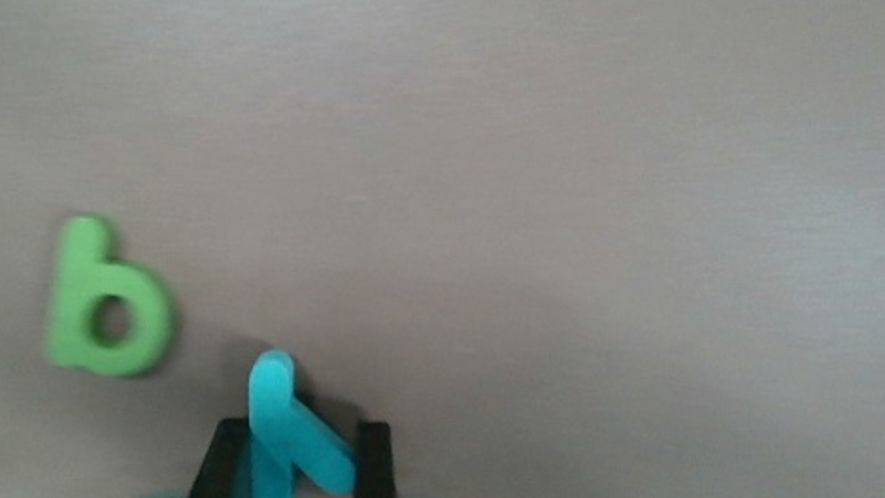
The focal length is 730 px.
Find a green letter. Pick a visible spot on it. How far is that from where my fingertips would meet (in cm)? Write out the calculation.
Where the fingertips would meet: pixel (307, 468), depth ≈ 16.4 cm
Green letter: pixel (89, 276), depth ≈ 15.4 cm
Ahead = object depth − fingertip depth = 15.4 − 16.4 = -1.0 cm
Right of the fingertips ≈ -4.5 cm
Down from the fingertips ≈ -4.4 cm
Distance = √(ahead² + right² + down²) = √((-1.0)² + (-4.5)² + (-4.4)²) = 6.4 cm
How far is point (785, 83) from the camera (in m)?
0.158
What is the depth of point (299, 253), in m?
0.161
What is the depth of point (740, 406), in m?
0.163
